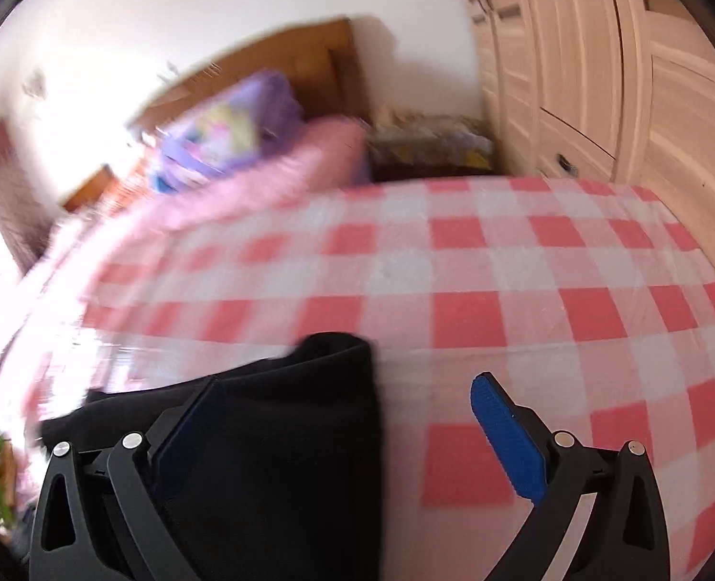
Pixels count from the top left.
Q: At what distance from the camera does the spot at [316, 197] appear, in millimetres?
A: 402mm
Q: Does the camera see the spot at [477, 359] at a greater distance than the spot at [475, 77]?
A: no
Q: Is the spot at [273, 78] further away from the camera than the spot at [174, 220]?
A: yes
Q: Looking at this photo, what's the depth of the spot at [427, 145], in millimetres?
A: 1150mm
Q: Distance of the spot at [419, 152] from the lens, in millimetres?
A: 1183mm
